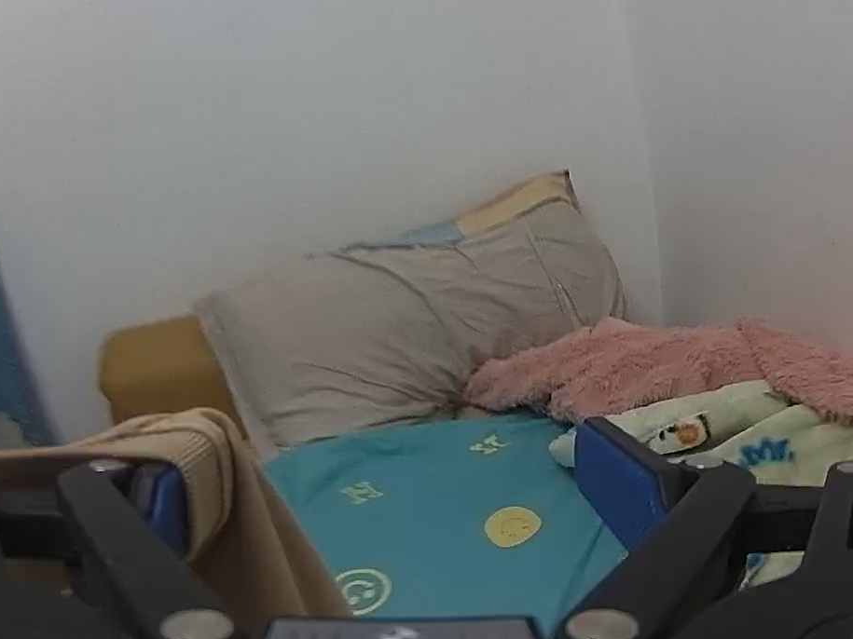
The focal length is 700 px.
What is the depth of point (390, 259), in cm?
118.4
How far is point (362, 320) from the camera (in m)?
1.129
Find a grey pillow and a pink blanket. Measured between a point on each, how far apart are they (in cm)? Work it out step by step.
Grey pillow: pixel (356, 336), depth: about 111.9 cm
Pink blanket: pixel (605, 374), depth: about 88.4 cm
Gap in the image plane: about 34.3 cm
Depth gap = 111.9 - 88.4 = 23.5 cm
Straight-line distance = sqrt(gap in the image plane^2 + depth gap^2) = sqrt(34.3^2 + 23.5^2) = 41.6 cm
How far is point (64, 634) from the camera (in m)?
0.054
